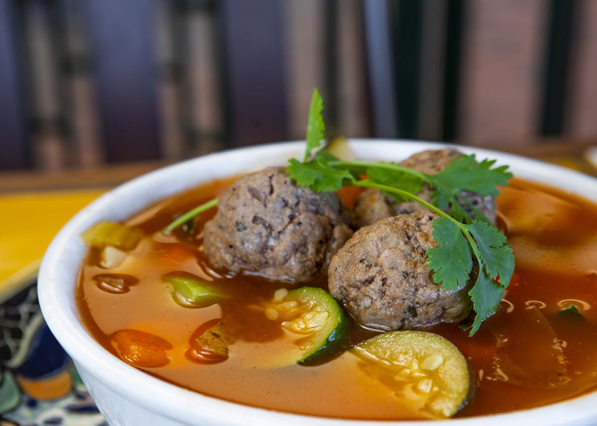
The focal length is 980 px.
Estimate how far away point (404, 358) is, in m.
0.27
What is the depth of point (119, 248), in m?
0.33
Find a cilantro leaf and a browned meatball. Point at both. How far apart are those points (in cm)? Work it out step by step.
Cilantro leaf: at (472, 176), depth ≈ 31.9 cm
Browned meatball: at (275, 228), depth ≈ 30.5 cm
Gap across the image ≈ 6.6 cm
Depth gap = 31.9 - 30.5 = 1.4 cm
Distance = √(gap across the image² + depth gap²) = √(6.6² + 1.4²) = 6.7 cm
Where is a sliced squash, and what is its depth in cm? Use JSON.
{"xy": [418, 369], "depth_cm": 26.4}
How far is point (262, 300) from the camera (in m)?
0.30
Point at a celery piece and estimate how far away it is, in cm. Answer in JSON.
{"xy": [193, 291], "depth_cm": 29.8}
